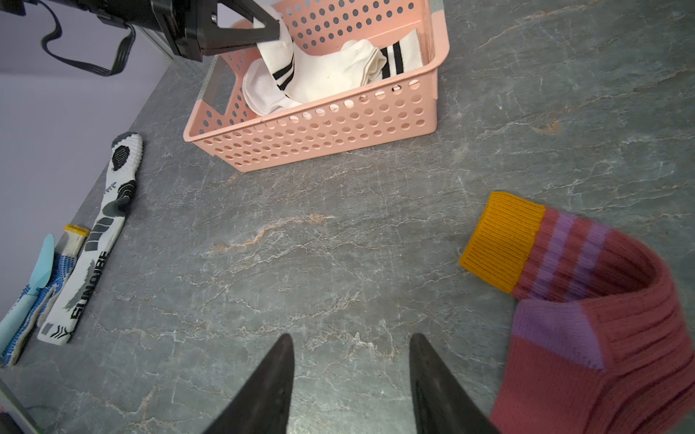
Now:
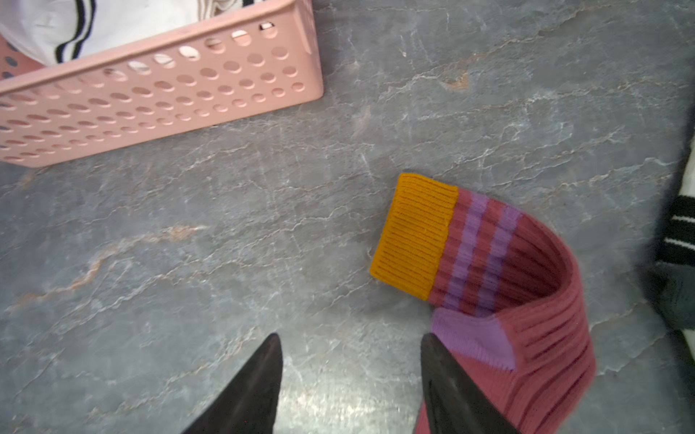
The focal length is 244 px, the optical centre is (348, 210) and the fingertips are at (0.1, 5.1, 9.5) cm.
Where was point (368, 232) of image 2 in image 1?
[460, 235]
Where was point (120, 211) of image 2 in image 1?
[281, 201]
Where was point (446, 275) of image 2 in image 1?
[531, 275]
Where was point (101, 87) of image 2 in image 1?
[285, 125]
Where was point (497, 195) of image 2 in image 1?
[587, 217]
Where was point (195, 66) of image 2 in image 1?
[349, 111]
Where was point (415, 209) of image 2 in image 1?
[503, 219]
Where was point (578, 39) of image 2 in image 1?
[679, 93]
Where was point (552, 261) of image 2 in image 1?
[644, 272]
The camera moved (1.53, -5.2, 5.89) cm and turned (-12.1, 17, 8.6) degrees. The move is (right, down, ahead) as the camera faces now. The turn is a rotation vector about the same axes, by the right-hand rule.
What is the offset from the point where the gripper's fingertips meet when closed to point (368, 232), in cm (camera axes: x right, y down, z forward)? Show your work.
In image 1: (460, 235)
Lens distortion: small
Corrected for the turn = (460, 235) rotated by (12.1, -17, -8.6) degrees = (380, 173)
Disparity in y = 173 − 232 = -59 px
Pixels from centre = 173 − 210 = -37 px
Depth = (focal length × move down − pixels from centre × move ahead) ÷ disparity = (244 × (-5.2) − (-37) × 5.89) ÷ (-59) = (-1268.8 − (-217.93)) ÷ (-59) = -1050.87 ÷ (-59) = 17.8 cm
Right of the camera = (x − centre x) × depth ÷ focal length = (368 − 348) × 17.8 ÷ 244 = 1.5 cm
Down from the camera = (y − centre y) × depth ÷ focal length = (232 − 210) × 17.8 ÷ 244 = 1.6 cm
From the fingertips = (right, down, depth) − fingertips = (1.5, 1.6, 17.8) − (0.1, 5.1, 9.5) = (1.4, -3.5, 8.3) cm
Between the fingers? no
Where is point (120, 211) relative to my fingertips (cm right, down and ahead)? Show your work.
In image 1: (281, 201)
Lens distortion: small
Corrected for the turn = (281, 201) rotated by (12.1, -17, -8.6) degrees = (185, 161)
Disparity in x = 185 − 120 = 65 px
Pixels from centre = 185 − 348 = -163 px
Depth = (focal length × move right − pixels from centre × move ahead) ÷ disparity = (244 × 1.53 − (-163) × 5.89) ÷ 65 = (373.32 − (-960.07)) ÷ 65 = 1333.39 ÷ 65 = 20.5 cm
Right of the camera = (x − centre x) × depth ÷ focal length = (120 − 348) × 20.5 ÷ 244 = -19.2 cm
Down from the camera = (y − centre y) × depth ÷ focal length = (211 − 210) × 20.5 ÷ 244 = 0.1 cm
From the fingertips = (right, down, depth) − fingertips = (-19.2, 0.1, 20.5) − (0.1, 5.1, 9.5) = (-19.3, -5.0, 11.0) cm
Between the fingers? no
